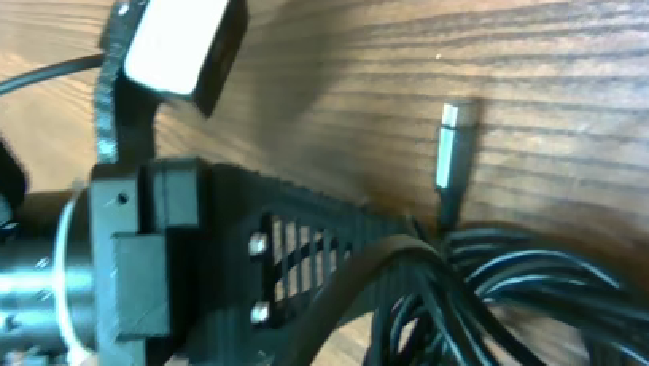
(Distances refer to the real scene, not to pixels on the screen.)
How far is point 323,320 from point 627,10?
0.119m

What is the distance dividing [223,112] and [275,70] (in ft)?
0.156

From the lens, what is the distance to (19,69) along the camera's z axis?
524 mm

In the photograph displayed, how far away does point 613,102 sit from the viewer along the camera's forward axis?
15.1 centimetres

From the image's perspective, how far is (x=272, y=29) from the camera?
0.238m

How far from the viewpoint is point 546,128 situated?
0.537 feet

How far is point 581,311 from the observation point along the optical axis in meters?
0.151

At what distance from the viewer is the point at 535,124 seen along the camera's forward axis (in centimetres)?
16.6

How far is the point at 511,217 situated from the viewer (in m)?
0.175

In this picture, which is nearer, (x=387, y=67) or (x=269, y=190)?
(x=269, y=190)

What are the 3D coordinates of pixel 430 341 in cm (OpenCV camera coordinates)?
(3.6, 5.4, 17.9)

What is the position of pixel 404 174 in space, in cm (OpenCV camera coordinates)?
(2.9, -0.3, 20.1)

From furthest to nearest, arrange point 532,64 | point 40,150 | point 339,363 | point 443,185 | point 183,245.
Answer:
point 40,150 > point 339,363 > point 443,185 > point 532,64 > point 183,245

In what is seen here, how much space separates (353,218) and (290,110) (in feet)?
0.288

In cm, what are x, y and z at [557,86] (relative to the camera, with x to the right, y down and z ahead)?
(6.6, -2.7, 16.0)

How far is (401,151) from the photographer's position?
201mm

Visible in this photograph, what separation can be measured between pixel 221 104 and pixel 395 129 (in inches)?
4.40

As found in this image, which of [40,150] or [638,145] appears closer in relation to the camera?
[638,145]

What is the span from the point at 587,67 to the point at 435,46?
0.049 m

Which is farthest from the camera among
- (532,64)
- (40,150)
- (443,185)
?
(40,150)

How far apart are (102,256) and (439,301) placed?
0.096 m

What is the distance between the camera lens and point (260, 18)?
0.243 metres
